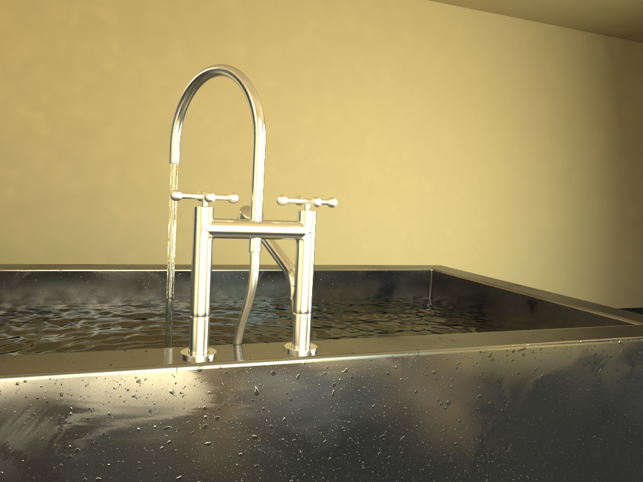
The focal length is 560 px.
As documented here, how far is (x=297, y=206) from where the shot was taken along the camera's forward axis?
14.3ft

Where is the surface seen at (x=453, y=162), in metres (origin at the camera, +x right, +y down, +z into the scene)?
(1.14, -0.61, 4.84)

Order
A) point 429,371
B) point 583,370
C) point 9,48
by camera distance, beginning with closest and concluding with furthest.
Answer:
point 429,371 → point 583,370 → point 9,48

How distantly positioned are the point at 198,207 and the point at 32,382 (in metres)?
0.32

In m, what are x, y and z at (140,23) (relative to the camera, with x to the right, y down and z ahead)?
(-1.26, -1.45, 3.86)

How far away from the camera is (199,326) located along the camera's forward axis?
828 millimetres

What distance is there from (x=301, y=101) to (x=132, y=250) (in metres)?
1.68

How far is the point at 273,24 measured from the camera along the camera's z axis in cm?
419

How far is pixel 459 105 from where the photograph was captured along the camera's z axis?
482 cm

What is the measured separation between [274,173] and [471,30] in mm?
2160

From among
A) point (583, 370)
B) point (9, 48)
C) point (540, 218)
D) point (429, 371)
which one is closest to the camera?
point (429, 371)

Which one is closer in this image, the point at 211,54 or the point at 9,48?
the point at 9,48

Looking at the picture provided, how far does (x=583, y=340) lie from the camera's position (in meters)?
1.06

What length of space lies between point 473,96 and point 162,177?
108 inches

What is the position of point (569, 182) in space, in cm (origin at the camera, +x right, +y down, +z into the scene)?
(237, -47, 532)

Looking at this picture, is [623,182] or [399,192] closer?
[399,192]

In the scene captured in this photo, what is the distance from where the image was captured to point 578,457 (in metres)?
1.08

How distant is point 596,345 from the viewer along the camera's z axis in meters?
1.07

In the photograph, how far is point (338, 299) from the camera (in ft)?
6.36

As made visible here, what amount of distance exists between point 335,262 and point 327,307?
271 centimetres

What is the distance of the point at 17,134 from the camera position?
12.0ft

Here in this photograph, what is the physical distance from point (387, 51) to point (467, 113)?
919mm

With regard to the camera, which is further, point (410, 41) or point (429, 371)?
point (410, 41)
